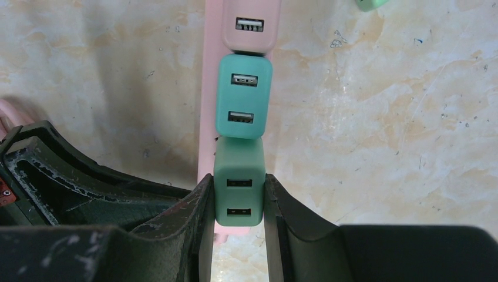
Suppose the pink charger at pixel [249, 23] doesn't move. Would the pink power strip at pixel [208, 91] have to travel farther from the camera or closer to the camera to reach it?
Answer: closer
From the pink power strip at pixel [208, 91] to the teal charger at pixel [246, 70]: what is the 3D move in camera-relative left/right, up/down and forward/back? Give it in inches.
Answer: 1.0 to the right, 0.0 up, 1.9 back
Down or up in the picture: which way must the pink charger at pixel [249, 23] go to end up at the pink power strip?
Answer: down
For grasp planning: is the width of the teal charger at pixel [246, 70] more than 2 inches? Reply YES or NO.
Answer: NO
